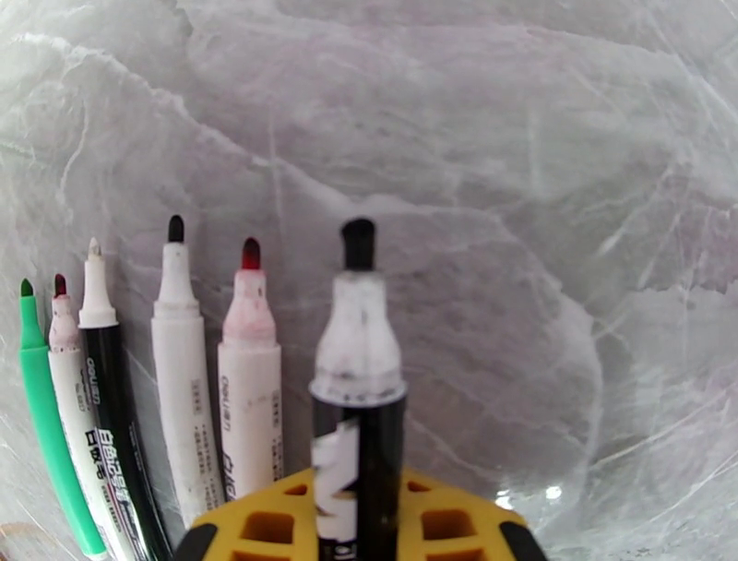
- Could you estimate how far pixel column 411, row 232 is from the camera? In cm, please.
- 9.2 cm.
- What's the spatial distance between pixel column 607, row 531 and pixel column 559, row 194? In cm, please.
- 11.1 cm.
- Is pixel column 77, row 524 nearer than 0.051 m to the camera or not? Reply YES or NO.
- NO.
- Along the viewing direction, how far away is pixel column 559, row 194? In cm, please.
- 8.7 cm.
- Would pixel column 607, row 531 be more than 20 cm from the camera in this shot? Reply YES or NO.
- NO.
